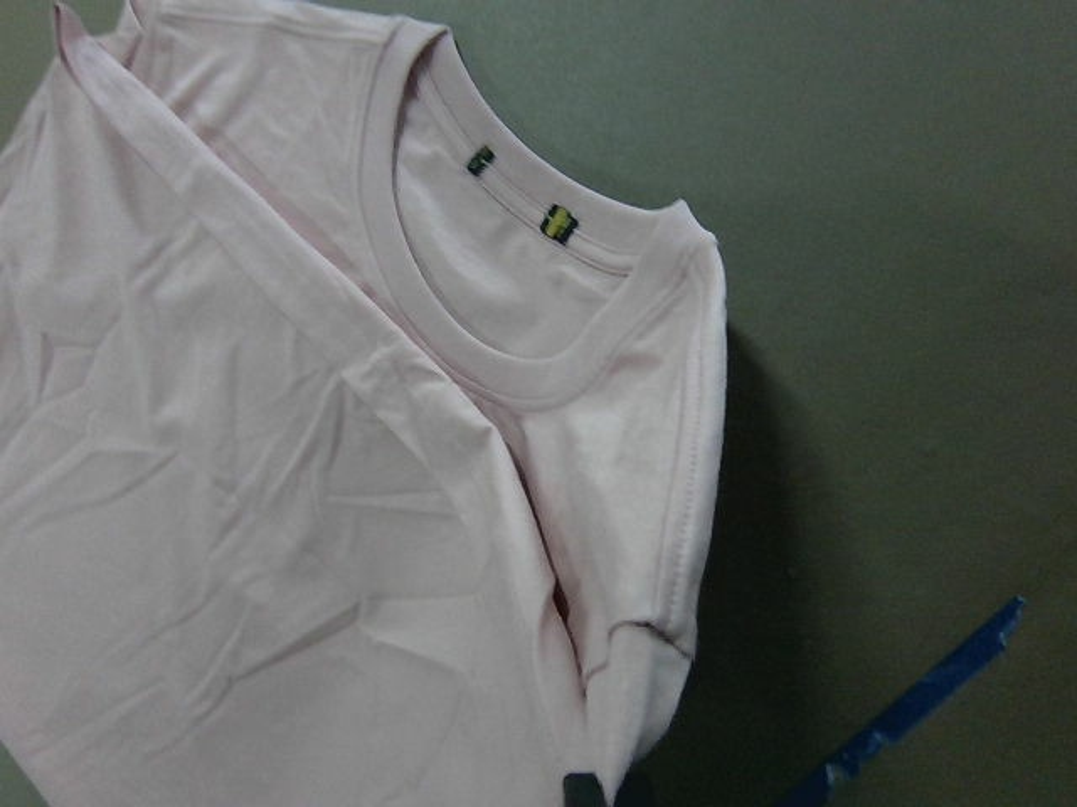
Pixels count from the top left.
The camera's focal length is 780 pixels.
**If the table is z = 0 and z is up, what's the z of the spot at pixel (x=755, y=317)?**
0.0 centimetres

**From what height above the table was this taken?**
29.8 centimetres

